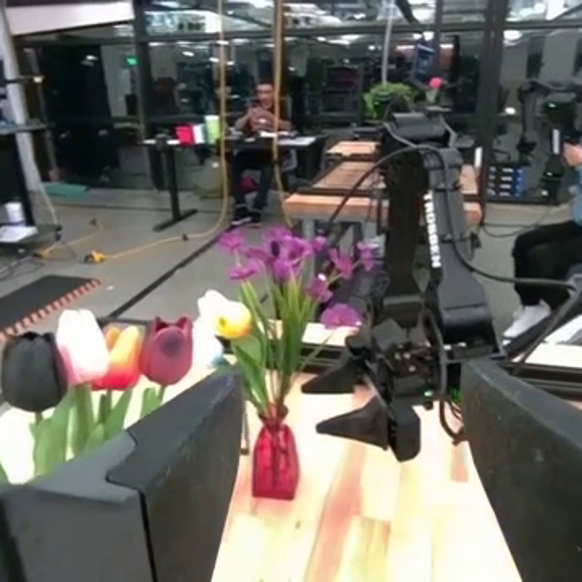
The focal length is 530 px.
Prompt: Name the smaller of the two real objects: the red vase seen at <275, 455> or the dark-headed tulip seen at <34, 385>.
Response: dark-headed tulip

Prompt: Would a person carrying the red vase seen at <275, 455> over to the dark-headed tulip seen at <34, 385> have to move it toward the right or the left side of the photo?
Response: left

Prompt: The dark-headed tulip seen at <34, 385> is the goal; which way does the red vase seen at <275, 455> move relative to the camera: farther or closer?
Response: closer

